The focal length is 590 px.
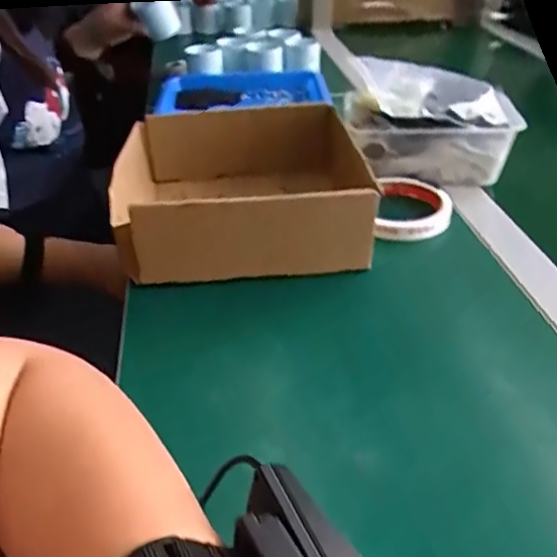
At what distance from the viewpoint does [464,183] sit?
1.937 feet

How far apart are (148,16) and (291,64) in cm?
21.4

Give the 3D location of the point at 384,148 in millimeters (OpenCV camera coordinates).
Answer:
(102, -124, 567)

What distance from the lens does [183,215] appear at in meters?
0.431

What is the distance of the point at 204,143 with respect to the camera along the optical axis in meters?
0.586

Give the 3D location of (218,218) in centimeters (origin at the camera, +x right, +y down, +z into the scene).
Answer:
(-4.5, -4.5, 44.6)

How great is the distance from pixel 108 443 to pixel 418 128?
1.342ft

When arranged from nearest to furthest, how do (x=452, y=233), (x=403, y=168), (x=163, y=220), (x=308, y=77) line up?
(x=163, y=220)
(x=452, y=233)
(x=403, y=168)
(x=308, y=77)

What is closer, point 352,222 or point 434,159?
point 352,222

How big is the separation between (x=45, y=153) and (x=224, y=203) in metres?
0.438

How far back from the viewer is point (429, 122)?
542mm

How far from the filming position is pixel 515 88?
4.374ft

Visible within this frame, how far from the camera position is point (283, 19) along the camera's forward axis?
1182 mm

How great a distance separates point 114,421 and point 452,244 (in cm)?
35.9

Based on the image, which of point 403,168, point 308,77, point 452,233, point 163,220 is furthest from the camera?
point 308,77

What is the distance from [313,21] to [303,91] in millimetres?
416

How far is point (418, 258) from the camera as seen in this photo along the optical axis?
0.514 metres

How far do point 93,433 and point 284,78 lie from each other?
2.303 ft

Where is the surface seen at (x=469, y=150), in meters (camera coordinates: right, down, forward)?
(0.184, -0.123, 0.568)

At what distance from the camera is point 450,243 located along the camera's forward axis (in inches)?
21.02

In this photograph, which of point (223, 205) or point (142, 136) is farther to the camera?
point (142, 136)

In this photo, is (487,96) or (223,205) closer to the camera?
(223,205)

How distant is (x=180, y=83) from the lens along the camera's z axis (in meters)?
0.817
